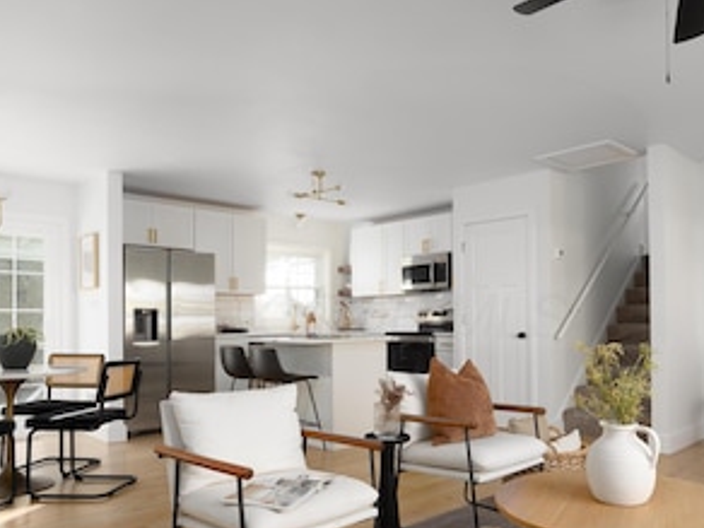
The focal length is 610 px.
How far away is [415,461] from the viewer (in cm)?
289

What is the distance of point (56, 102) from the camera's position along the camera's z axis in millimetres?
4154

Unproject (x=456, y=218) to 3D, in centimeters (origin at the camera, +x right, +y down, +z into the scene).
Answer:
(114, -46, 642)

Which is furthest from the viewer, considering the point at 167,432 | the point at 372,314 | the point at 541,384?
the point at 372,314

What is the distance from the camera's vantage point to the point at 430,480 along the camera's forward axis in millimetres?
3972

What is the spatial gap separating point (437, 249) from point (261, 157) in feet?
9.01

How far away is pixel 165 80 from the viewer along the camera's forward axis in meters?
3.77

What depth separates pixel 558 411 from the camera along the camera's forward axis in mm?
5389

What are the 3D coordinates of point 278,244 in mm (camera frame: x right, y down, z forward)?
(-909, -216, 8314)

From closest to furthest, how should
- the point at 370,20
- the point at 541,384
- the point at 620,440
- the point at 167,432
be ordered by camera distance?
the point at 620,440 → the point at 167,432 → the point at 370,20 → the point at 541,384

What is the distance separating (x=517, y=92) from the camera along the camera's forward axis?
382 cm

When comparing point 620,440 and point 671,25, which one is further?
point 671,25

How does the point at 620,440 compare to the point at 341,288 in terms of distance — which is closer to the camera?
the point at 620,440

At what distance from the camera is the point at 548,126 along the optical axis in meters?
4.44

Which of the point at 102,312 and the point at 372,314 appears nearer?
the point at 102,312

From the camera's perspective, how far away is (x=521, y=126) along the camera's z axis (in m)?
4.45

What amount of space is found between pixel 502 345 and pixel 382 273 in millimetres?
2450

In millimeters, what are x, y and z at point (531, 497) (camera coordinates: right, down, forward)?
(642, 828, 2051)

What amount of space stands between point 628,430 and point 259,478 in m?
1.43

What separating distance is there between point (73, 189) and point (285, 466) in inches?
193

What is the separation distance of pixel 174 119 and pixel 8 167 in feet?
7.52

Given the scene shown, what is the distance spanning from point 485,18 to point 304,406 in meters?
4.09

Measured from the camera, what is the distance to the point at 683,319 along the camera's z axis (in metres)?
4.88
